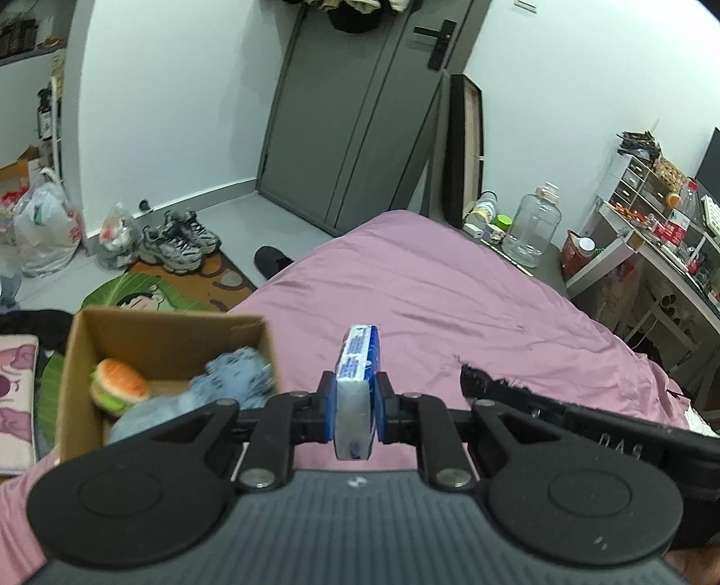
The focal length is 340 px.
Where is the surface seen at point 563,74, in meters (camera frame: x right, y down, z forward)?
(0.693, -0.754, 0.762)

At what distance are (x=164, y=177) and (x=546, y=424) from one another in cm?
139.0

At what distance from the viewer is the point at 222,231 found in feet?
4.239

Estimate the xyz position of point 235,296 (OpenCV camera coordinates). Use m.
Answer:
(-0.387, -0.011, 1.035)

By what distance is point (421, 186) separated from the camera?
124.9 centimetres

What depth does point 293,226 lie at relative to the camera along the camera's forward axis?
1482mm

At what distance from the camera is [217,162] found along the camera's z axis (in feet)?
4.262

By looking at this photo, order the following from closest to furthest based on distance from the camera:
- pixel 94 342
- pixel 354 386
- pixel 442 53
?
pixel 354 386, pixel 94 342, pixel 442 53

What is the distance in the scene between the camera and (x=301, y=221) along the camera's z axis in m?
1.530

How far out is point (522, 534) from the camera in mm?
40

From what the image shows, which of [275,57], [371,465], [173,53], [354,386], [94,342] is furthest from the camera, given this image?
[275,57]

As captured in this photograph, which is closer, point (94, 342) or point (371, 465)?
point (94, 342)

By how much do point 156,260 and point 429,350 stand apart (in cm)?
98.4

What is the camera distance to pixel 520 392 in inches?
6.22

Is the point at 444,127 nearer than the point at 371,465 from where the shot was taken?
No

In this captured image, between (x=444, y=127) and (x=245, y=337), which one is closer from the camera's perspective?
(x=245, y=337)

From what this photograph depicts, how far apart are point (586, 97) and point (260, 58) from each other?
1.264 m

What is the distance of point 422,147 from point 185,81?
0.924m

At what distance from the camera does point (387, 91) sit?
1.102 meters

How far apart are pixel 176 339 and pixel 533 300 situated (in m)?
0.608

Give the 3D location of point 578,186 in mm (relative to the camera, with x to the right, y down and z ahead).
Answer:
(770, -391, 921)

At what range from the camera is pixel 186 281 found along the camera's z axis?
101.1cm

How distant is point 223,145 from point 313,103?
42.9 cm
